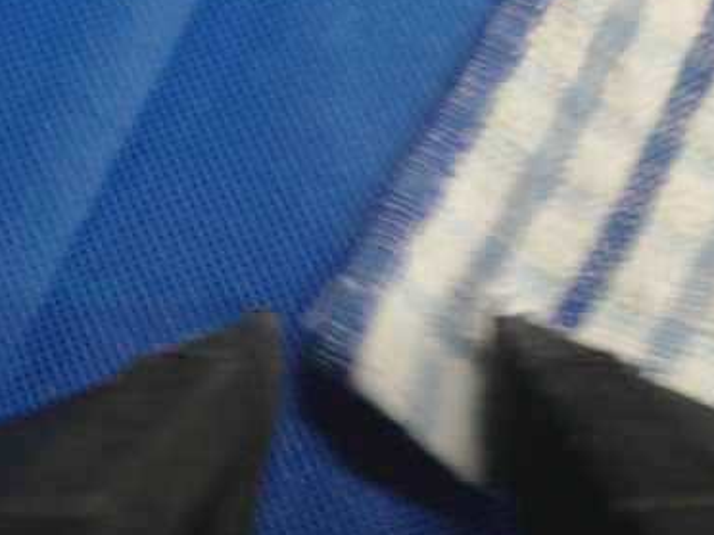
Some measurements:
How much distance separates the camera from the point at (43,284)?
It's about 155 mm away.

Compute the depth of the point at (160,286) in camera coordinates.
The point at (160,286) sits about 155 mm away.

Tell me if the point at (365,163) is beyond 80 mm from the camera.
yes

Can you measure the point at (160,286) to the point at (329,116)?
Somewhere around 32 mm.

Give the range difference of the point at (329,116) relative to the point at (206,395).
It's 49 mm deeper.

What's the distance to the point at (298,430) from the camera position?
The camera is 150 mm from the point at (298,430).

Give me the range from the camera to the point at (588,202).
It's 158 mm away.

